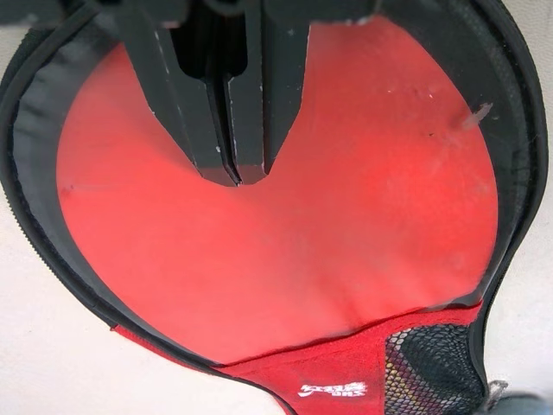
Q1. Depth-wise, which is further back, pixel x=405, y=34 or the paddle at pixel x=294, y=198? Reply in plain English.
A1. The paddle at pixel x=294, y=198 lies farther out.

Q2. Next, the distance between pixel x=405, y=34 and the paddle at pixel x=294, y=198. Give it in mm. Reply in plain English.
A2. ~56 mm

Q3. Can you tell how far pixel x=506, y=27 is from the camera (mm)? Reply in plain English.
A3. Around 85 mm.

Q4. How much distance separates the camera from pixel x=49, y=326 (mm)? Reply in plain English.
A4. Its depth is about 162 mm.

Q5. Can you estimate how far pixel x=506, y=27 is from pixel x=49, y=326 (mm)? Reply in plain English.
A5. Roughly 210 mm.

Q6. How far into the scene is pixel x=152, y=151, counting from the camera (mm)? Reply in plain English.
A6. About 102 mm from the camera.

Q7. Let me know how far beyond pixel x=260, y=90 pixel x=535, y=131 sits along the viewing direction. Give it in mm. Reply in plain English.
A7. Just about 39 mm.

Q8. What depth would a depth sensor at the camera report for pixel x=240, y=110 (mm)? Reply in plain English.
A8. 67 mm, roughly.

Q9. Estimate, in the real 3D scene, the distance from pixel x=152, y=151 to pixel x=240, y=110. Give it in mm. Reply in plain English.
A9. Close to 46 mm.

